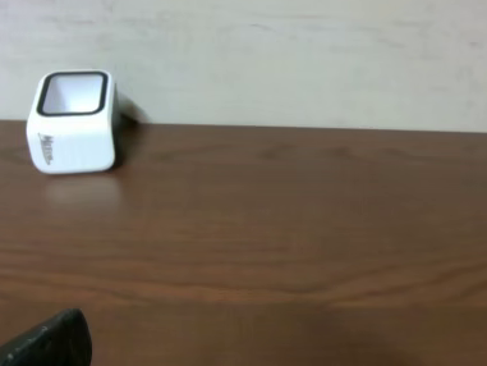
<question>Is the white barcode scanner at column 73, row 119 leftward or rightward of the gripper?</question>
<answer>left</answer>
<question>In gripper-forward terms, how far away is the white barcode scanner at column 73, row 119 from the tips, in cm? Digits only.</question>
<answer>36.8</answer>
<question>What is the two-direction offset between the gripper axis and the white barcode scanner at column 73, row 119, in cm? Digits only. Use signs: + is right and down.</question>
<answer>-24.3, 4.7</answer>
